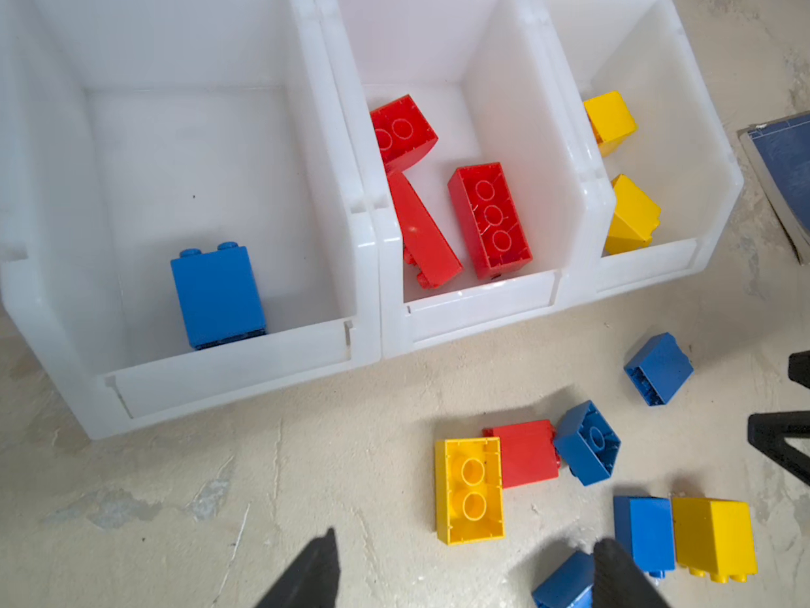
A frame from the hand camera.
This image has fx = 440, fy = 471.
In a Cartesian frame with y pointing up over the image, would subtracting the y of the red lego seen at 486,214 from the y of the yellow brick seen at 712,524 give a positive or negative number? Negative
To move the view from the yellow brick seen at 712,524 over to the red lego seen at 486,214, should the camera pan right or left? Left
In a horizontally flipped copy of this photo, which side would the yellow brick seen at 712,524 be on compared with the blue lego seen at 221,303, left or right? Left
